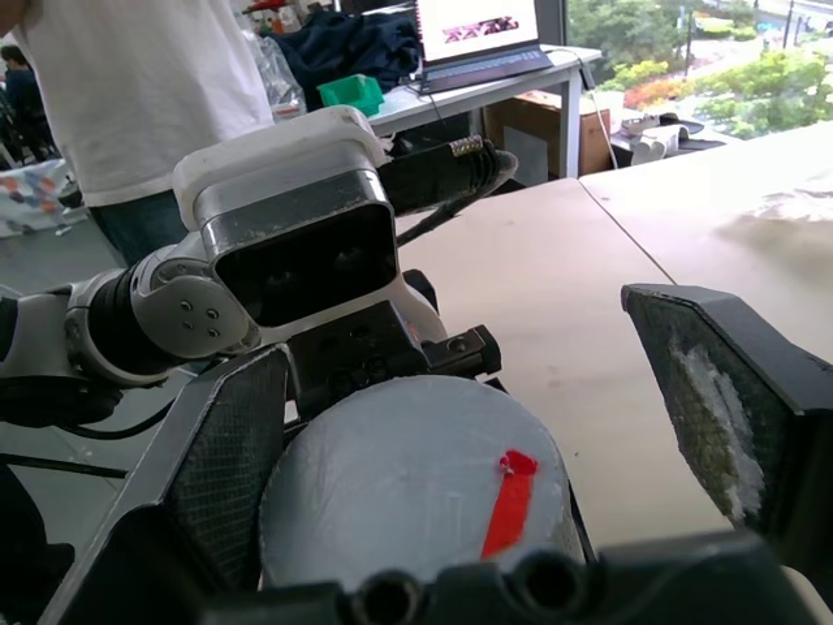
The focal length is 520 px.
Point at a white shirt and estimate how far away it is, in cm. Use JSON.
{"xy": [149, 81], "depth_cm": 87.9}
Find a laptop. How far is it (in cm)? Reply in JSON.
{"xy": [478, 42], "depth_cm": 126.4}
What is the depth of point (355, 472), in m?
0.082
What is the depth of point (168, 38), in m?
0.873
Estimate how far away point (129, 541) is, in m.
0.058
